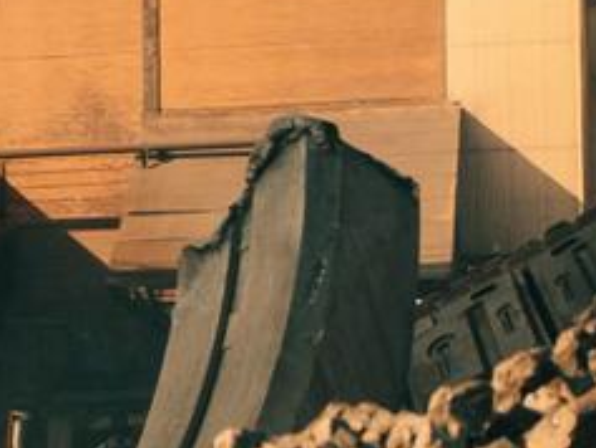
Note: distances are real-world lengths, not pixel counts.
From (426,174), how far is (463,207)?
33.6 inches

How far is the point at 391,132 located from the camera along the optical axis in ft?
98.2

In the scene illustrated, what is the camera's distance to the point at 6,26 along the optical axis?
32.0 meters

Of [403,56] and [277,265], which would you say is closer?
[277,265]

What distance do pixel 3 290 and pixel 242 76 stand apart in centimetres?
460

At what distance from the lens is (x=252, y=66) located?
31.1 metres

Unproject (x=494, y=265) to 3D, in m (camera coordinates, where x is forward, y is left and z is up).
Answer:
(13.82, -1.23, -0.26)

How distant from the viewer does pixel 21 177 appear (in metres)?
31.6

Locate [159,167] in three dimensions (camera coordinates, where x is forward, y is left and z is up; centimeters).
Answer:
(3066, 195, 80)

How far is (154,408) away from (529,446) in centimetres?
424

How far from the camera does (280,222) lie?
9154mm

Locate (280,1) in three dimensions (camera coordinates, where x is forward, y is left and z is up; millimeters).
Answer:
(31159, 261, 3165)

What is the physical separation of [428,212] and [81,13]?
638 centimetres

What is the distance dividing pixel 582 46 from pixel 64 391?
8540mm

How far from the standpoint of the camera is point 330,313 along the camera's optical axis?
28.7 feet

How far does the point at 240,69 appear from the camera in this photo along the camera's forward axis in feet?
102

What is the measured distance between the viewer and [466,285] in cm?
1361

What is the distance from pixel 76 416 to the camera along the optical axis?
29.7 meters

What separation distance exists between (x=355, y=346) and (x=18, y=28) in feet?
78.0
